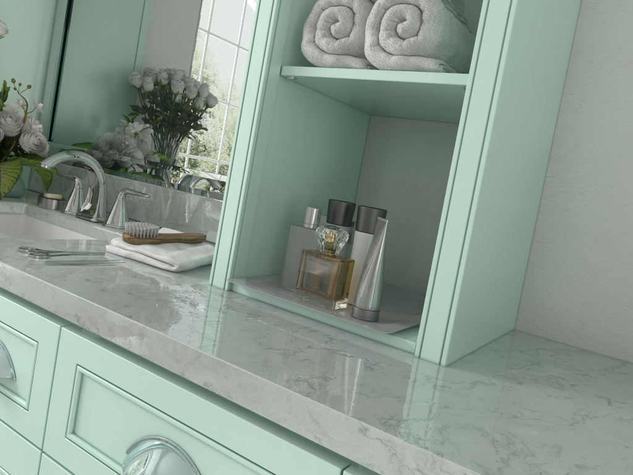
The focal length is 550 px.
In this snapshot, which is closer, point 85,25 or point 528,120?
point 528,120

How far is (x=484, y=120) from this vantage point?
0.81m

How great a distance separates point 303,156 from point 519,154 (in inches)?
17.8

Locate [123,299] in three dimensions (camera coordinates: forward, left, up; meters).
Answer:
(0.88, 0.31, -0.14)

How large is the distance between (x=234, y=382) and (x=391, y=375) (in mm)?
215

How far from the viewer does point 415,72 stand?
92 centimetres

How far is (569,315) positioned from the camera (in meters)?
1.14

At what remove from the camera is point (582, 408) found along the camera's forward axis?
0.75 m

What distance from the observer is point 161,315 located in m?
0.83

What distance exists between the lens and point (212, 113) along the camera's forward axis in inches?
67.3

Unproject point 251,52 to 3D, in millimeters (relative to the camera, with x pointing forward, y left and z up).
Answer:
(1067, 126, 315)

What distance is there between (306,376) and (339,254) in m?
0.46

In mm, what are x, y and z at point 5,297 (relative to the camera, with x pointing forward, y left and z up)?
(980, 557, -149)

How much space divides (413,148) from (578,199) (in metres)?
0.39

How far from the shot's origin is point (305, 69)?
1.05 m

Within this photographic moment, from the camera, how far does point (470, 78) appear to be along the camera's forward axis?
32.6 inches

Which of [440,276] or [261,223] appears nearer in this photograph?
[440,276]

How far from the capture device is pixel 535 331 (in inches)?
46.2

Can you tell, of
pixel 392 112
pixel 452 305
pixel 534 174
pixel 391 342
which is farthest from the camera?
pixel 392 112

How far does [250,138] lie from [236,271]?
262 mm

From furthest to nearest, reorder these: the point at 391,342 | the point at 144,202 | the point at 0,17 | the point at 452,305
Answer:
the point at 0,17 → the point at 144,202 → the point at 391,342 → the point at 452,305

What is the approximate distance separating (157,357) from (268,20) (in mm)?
650

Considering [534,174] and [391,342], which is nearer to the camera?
[391,342]
